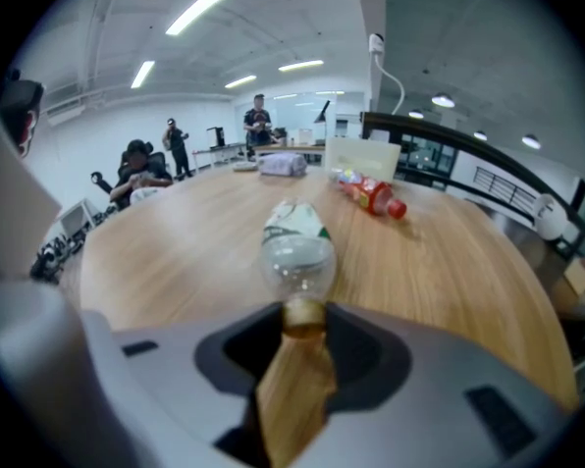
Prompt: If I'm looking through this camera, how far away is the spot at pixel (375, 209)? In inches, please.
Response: ~9.3 inches

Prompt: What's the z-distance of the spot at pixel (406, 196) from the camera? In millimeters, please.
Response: ~335 millimeters

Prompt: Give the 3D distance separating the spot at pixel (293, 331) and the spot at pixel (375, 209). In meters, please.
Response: ~0.232 meters

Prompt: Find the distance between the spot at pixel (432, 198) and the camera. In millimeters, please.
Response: ~334 millimeters

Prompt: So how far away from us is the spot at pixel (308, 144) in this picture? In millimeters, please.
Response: ~1588 millimeters

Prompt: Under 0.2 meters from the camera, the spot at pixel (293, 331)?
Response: Yes

